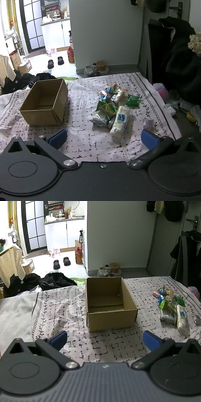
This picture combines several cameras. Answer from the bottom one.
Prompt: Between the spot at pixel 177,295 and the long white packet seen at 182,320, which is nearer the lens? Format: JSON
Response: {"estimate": "long white packet seen at 182,320"}

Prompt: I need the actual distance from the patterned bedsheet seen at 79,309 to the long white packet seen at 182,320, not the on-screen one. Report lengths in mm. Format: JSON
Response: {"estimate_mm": 438}

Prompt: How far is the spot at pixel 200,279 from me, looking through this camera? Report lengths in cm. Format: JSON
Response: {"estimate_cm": 46.0}

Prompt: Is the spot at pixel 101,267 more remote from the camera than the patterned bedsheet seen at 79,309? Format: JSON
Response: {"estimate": true}

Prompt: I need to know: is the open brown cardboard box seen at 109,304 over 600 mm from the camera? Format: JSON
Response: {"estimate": false}

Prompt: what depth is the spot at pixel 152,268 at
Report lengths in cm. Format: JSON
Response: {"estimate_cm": 153.3}

